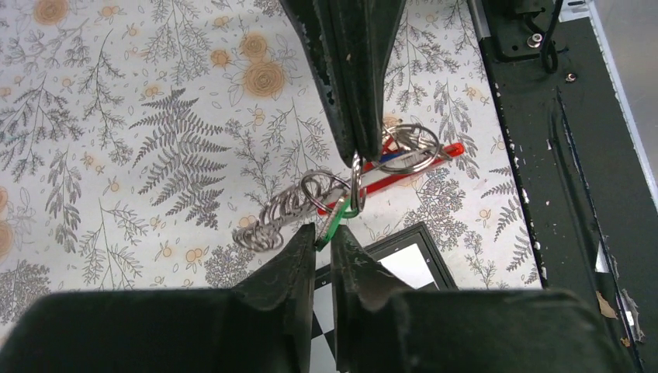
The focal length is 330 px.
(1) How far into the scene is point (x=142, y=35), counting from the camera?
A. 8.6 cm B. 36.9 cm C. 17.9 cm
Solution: B.
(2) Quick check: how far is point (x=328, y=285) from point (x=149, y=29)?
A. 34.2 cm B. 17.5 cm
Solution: A.
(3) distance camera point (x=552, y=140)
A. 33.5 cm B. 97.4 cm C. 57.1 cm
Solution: A.
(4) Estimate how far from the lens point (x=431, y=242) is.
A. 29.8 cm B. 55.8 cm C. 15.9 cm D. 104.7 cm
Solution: A.
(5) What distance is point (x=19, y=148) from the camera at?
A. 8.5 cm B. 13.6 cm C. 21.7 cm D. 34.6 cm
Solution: D.
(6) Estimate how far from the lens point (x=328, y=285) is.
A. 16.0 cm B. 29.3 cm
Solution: B.
